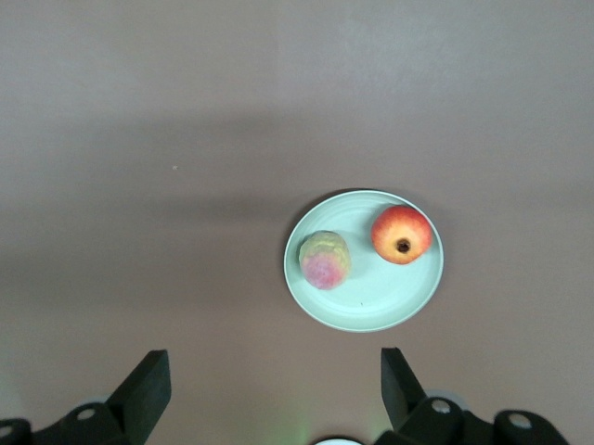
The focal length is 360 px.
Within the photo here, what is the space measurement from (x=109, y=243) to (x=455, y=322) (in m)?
0.564

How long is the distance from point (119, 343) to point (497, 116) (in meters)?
0.694

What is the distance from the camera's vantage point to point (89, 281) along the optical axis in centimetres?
58.8

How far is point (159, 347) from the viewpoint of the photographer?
0.628m

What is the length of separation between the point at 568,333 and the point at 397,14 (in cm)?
54.7

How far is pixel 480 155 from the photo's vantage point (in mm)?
479

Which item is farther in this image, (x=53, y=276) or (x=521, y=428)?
(x=53, y=276)

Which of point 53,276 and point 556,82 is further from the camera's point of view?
point 53,276

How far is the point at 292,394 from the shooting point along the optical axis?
649 millimetres

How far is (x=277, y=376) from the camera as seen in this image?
63.6 cm

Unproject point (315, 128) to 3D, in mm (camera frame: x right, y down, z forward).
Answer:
(21, -128, 481)

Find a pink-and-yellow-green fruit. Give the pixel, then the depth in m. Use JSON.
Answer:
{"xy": [323, 260], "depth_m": 0.477}

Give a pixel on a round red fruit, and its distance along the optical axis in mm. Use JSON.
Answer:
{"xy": [402, 235], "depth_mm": 441}

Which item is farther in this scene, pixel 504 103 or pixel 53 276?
pixel 53 276

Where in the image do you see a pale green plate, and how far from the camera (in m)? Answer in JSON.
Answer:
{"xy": [371, 297], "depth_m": 0.559}

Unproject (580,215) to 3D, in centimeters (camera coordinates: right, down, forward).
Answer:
(39.5, -1.2, 50.0)

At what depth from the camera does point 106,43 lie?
18.06 inches

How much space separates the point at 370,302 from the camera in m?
0.562

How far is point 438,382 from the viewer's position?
61.9 cm

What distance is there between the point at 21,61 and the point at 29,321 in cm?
43.0
